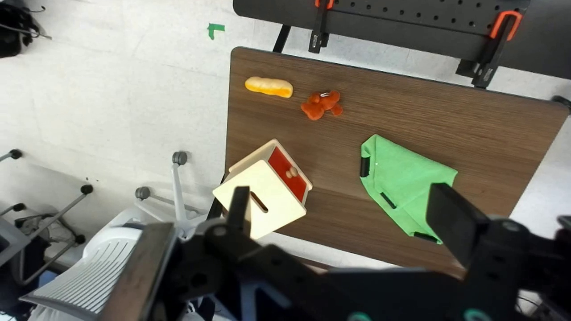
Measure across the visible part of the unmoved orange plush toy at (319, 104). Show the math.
True size ≈ 7.3 cm
Endpoints: (301, 108), (337, 102)
Size in the image = √((337 - 301)² + (108 - 102)²) = 36 px
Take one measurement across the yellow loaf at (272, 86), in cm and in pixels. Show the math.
True size ≈ 10.4 cm
Endpoints: (245, 81), (292, 90)
Size in the image = √((292 - 245)² + (90 - 81)²) = 48 px
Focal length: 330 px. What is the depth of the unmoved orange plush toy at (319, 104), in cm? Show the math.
Distance from the camera = focal length × true size / size in the image = 330 × 7.3 / 36 = 66.9 cm
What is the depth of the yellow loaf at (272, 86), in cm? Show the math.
Distance from the camera = focal length × true size / size in the image = 330 × 10.4 / 48 = 71.5 cm
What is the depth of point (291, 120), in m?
0.715
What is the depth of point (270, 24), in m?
1.340
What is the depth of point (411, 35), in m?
0.546
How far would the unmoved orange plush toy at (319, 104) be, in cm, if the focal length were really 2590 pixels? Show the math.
Distance from the camera = focal length × true size / size in the image = 2590 × 7.3 / 36 = 525.2 cm
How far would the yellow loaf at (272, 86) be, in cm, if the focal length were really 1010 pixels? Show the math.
Distance from the camera = focal length × true size / size in the image = 1010 × 10.4 / 48 = 218.8 cm
